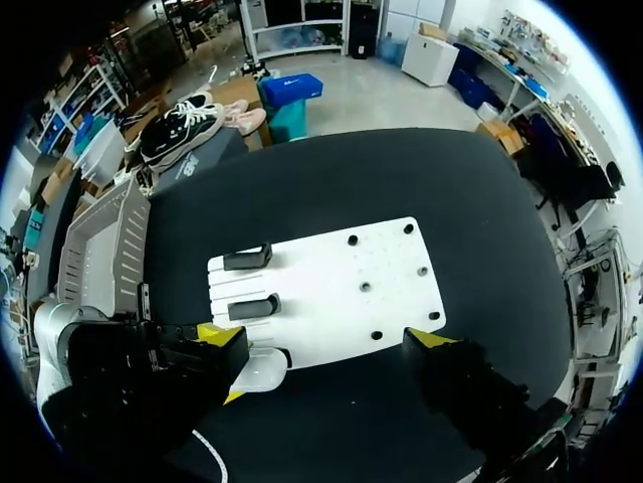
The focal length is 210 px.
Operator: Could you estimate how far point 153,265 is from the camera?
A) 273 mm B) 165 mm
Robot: A) 273 mm
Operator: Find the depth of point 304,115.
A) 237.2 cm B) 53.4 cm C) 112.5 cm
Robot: C) 112.5 cm
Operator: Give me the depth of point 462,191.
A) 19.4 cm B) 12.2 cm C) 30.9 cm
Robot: C) 30.9 cm
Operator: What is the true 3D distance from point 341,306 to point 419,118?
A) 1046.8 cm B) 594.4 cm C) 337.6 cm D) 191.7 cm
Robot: D) 191.7 cm
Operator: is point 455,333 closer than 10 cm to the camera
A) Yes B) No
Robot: B) No
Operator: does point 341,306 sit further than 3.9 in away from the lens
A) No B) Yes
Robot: B) Yes
